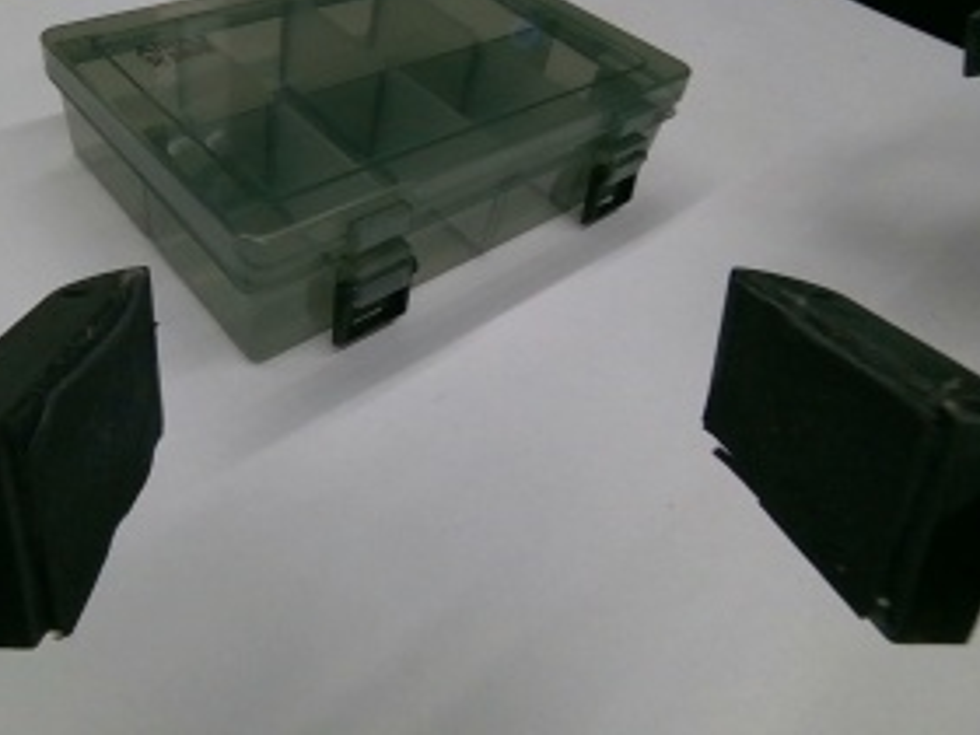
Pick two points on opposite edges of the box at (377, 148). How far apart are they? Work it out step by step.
True size ≈ 20.8 cm
Edge pixels: (119, 200), (682, 88)
Size in the image = √((682 - 119)² + (200 - 88)²) = 574 px
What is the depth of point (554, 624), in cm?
18.5
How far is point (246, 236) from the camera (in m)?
0.19
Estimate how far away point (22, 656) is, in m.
0.16
